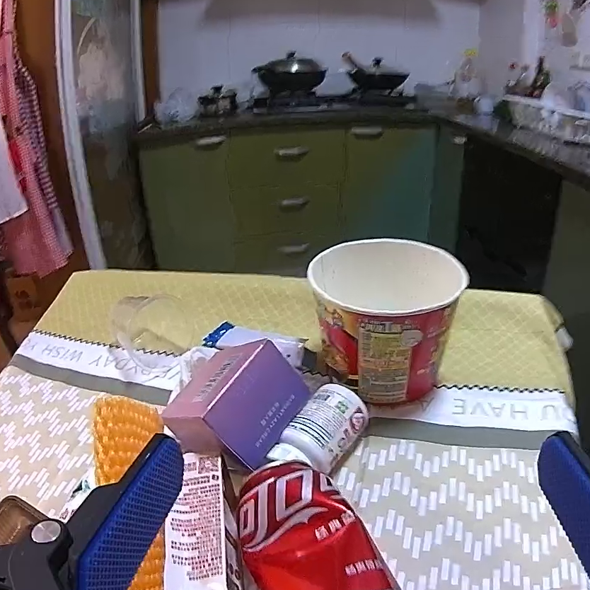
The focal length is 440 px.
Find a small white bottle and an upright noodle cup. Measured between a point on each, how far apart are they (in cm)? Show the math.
Small white bottle: pixel (327, 424), depth ≈ 30.0 cm
Upright noodle cup: pixel (388, 328), depth ≈ 31.8 cm
Offset across the image ≈ 7.9 cm
Depth offset = 31.8 - 30.0 = 1.8 cm
Straight-line distance = sqrt(offset across the image^2 + depth offset^2) = sqrt(7.9^2 + 1.8^2) = 8.1 cm
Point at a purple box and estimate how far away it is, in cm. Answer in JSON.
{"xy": [246, 406], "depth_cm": 27.3}
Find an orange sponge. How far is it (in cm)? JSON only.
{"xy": [122, 434], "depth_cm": 20.9}
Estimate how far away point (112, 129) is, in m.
1.292
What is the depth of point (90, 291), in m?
0.511
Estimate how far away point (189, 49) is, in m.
1.756
